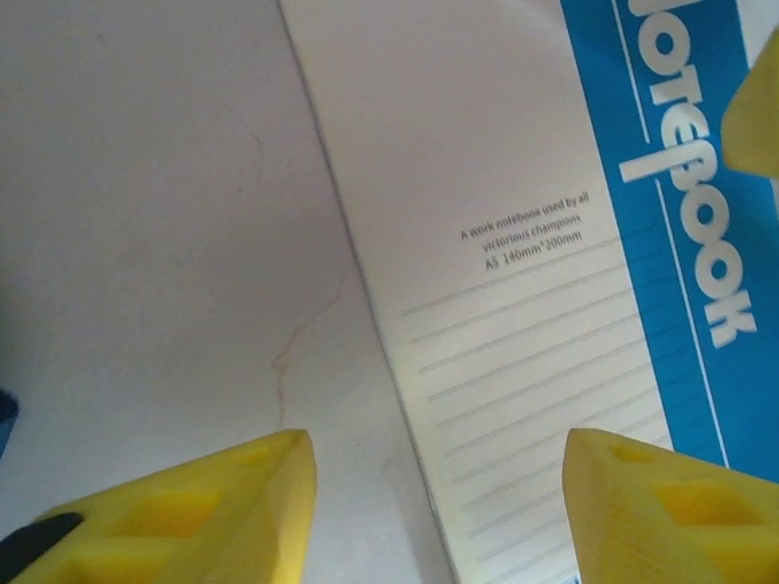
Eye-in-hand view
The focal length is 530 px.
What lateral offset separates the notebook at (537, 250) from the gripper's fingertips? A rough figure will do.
About 3 cm right, I think.
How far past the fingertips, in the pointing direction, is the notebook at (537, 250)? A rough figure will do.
Something like 7 cm.
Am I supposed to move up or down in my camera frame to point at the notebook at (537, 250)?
Up, in the camera frame.
